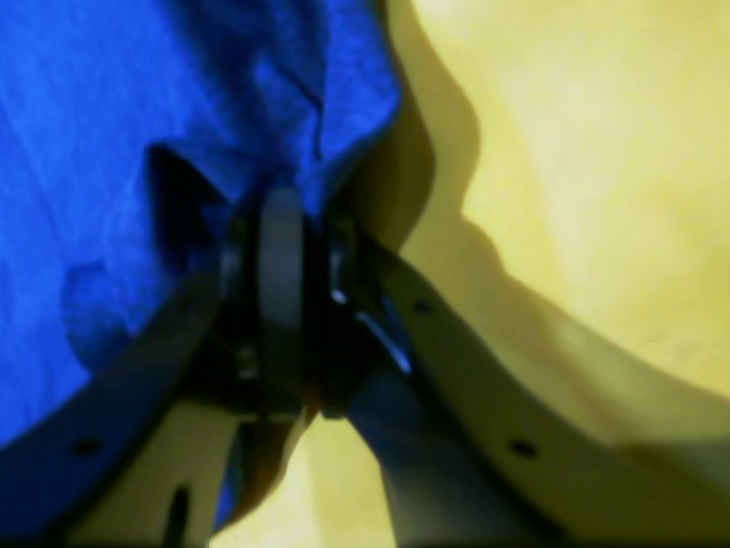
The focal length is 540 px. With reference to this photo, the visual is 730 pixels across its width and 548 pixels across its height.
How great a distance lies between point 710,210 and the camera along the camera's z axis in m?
0.090

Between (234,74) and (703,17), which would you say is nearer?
(703,17)

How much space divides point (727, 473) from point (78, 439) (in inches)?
3.93

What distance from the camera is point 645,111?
9.3 centimetres

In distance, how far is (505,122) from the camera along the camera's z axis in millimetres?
108

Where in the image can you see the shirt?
(50, 100)

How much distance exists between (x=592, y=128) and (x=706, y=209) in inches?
0.91

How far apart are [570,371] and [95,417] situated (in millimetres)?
85

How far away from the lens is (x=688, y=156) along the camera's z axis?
0.297 feet

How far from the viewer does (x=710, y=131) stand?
88 mm

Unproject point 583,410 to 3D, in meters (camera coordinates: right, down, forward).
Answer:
(0.042, 0.026, 0.107)

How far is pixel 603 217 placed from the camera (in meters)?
0.100

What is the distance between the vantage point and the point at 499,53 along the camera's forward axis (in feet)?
0.351

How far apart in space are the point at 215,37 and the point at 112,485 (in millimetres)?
102

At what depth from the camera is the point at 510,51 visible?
0.105 meters

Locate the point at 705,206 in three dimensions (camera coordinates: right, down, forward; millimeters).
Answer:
(55, -11, 90)
